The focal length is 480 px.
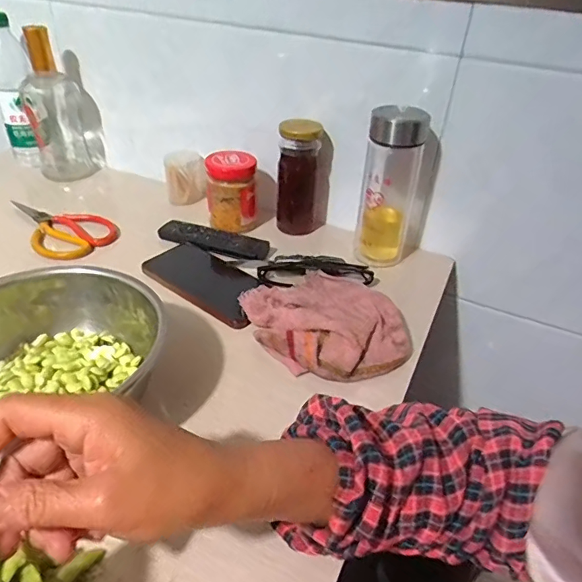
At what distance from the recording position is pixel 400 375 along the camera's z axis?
468 millimetres

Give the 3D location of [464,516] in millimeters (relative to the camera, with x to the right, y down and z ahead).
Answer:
(117, 152, 326)

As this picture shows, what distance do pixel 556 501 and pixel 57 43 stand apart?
857 millimetres

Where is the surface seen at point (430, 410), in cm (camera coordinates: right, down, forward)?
(10.7, 9.1, 36.8)

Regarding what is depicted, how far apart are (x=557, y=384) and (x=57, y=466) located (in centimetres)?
68.5

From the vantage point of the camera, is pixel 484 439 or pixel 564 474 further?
pixel 484 439

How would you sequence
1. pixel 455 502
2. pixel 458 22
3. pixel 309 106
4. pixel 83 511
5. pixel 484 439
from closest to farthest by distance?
pixel 83 511 < pixel 455 502 < pixel 484 439 < pixel 458 22 < pixel 309 106

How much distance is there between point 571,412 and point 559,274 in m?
0.230

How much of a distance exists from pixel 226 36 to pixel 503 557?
2.066 ft

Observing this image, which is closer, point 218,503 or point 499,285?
point 218,503

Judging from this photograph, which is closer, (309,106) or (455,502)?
(455,502)

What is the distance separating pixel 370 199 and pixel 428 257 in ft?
0.477

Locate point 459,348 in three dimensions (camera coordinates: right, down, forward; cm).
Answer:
(26.0, 8.9, 74.3)

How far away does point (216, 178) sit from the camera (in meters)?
0.637

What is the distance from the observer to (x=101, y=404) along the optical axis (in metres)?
0.242

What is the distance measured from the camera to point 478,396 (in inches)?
30.49

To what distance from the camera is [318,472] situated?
0.283m

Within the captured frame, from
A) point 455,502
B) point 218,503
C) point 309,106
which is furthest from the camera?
point 309,106

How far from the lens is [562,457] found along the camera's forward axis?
31.9cm

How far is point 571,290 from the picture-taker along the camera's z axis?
0.631 meters

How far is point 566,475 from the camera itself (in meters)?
0.305

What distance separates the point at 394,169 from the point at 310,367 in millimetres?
275

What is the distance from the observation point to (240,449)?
0.896ft
